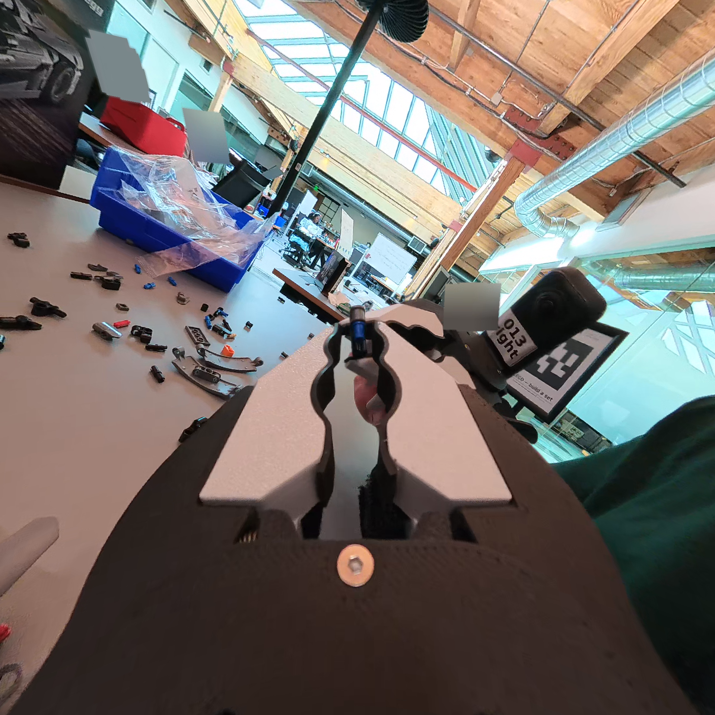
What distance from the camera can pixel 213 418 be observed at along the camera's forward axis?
8.3 cm

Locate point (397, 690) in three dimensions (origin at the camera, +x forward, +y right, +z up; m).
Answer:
(0.038, 0.005, -0.042)

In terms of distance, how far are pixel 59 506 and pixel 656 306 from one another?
4.766 metres

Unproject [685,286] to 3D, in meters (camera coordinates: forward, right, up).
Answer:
(2.983, 3.261, 0.705)

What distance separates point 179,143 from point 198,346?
112.56 inches

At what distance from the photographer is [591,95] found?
2.860 m

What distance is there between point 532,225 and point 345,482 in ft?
16.436

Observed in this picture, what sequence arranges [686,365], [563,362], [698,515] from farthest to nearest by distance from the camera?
[686,365]
[563,362]
[698,515]

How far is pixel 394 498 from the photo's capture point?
0.073 metres

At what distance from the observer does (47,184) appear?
1.407 feet

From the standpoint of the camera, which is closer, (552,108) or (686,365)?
(686,365)

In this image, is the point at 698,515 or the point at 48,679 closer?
the point at 48,679

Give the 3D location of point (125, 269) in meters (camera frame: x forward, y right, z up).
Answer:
(0.362, -0.280, 0.106)

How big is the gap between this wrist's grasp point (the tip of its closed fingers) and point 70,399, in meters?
0.185

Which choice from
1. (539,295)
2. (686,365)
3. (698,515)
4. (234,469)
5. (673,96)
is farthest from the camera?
(686,365)

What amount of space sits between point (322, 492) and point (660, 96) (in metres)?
2.897

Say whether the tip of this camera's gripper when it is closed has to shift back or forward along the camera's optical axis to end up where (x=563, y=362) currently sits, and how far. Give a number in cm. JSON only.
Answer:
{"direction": "forward", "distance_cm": 73.7}

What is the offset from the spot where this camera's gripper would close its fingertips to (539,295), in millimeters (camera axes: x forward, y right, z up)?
(65, 131, 29)

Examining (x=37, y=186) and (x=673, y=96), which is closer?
(x=37, y=186)

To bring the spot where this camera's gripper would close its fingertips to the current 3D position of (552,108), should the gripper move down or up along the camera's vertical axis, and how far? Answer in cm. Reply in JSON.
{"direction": "up", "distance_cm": 256.0}

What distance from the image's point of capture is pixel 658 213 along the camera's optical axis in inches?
108.35

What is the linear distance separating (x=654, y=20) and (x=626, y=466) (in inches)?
125.66

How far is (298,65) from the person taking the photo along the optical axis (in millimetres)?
4963

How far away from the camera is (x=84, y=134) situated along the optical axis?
169.9cm

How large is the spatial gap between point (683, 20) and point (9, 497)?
12.588ft

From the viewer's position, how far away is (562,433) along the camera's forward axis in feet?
13.314

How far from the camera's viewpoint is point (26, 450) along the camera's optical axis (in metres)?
0.150
